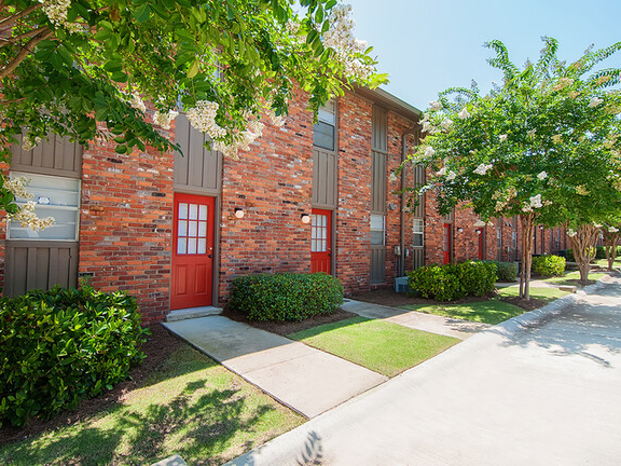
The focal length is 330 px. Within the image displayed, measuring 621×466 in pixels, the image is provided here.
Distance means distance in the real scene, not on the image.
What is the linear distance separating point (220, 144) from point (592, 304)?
11.0m

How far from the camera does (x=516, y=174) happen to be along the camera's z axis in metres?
7.20

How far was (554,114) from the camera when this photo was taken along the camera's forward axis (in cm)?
747

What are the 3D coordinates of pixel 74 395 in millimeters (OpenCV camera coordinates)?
(-2106, 1451, 2966)

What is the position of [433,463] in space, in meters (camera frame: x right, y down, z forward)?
(0.93, 1.73, 2.49)

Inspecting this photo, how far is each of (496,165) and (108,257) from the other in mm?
8611

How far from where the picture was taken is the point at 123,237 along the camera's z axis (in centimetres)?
526

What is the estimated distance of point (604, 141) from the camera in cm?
736

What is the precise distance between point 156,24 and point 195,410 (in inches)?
130

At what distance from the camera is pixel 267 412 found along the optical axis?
302cm

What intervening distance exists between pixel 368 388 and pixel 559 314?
6957 millimetres

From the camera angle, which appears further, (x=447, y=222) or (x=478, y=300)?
(x=447, y=222)

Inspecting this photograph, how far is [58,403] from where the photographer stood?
9.35 feet

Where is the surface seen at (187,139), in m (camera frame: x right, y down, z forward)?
(-2.27, -1.72, 6.11)

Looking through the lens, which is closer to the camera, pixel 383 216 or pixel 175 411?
pixel 175 411

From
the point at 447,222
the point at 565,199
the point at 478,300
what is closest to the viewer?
the point at 565,199

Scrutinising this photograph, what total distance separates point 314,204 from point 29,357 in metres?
6.41

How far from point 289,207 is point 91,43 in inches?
196

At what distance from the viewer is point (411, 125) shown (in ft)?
37.5

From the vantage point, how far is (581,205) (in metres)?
8.03

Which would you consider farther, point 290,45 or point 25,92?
point 290,45

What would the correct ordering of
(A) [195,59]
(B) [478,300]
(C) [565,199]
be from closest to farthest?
1. (A) [195,59]
2. (C) [565,199]
3. (B) [478,300]

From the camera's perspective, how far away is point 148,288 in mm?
5480
